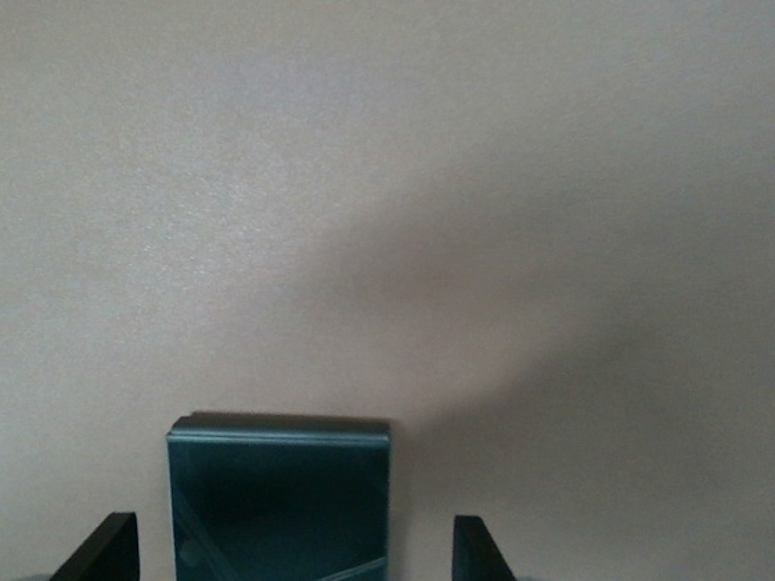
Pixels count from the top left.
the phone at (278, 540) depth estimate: 7.1 inches
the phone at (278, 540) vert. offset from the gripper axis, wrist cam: 0.5 inches down
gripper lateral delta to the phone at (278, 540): 0.3 inches left
